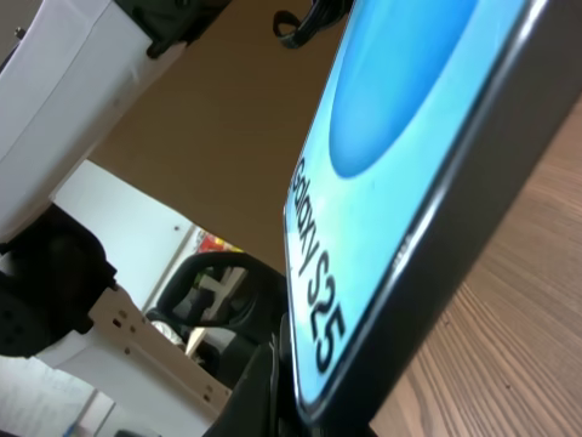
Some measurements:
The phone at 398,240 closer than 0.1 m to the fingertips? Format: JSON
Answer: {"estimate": true}
